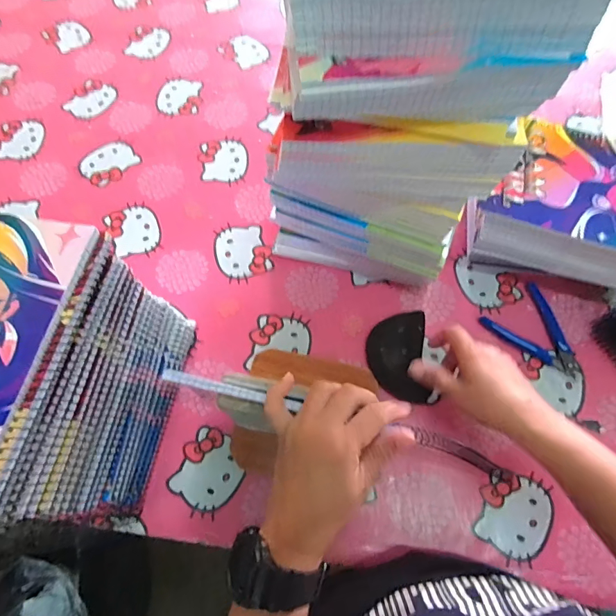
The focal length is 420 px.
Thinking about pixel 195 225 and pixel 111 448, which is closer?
pixel 111 448

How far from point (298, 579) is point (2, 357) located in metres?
0.245

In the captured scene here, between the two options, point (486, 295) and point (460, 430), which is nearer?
point (460, 430)

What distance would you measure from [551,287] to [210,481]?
0.478 m

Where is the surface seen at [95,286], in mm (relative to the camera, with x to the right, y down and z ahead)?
(-160, -16, 317)

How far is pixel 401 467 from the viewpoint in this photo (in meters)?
0.452

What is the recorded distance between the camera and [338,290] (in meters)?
0.539

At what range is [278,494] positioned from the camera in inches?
12.05

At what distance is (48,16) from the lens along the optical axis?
0.767 m

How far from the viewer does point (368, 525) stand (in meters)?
0.434

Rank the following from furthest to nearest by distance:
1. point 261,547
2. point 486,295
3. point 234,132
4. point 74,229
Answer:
point 234,132
point 486,295
point 74,229
point 261,547

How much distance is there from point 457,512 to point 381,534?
0.082 m

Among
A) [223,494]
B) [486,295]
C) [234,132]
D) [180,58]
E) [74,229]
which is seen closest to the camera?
[74,229]

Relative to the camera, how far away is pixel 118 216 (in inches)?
23.22

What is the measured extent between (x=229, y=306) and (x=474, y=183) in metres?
0.314

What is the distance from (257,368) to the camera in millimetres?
497

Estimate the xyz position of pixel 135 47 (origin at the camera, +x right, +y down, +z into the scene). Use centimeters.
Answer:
(-29.9, -45.2, 73.1)

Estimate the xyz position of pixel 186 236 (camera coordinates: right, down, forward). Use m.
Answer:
(-0.165, -0.098, 0.574)

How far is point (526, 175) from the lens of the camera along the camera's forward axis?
0.467 m

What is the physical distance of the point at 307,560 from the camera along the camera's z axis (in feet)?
0.937

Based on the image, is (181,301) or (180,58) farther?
(180,58)

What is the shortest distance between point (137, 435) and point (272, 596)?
8.54 inches

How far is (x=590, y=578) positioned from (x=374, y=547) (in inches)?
8.30
